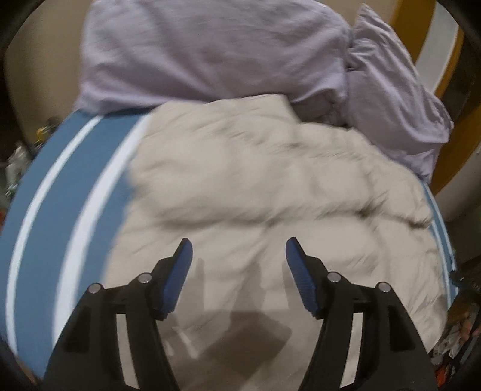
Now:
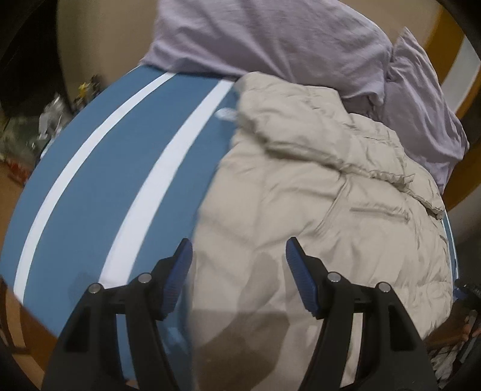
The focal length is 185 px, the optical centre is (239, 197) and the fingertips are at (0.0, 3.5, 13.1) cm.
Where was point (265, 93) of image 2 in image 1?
[166, 135]
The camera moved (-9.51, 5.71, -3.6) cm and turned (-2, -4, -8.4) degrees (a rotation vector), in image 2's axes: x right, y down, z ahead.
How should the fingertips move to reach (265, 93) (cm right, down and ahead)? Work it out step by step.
Match in image 1: (166, 135)
Lens distortion: too large to triangulate
Depth by eye: about 22.6 cm
Right of the camera: about 3.6 cm
Down from the camera: about -14.3 cm
Offset = (right, down, depth) - fingertips = (3.6, -14.3, 22.6) - (0.0, 3.5, 13.1) = (3.6, -17.8, 9.5) cm
Between the fingers? no
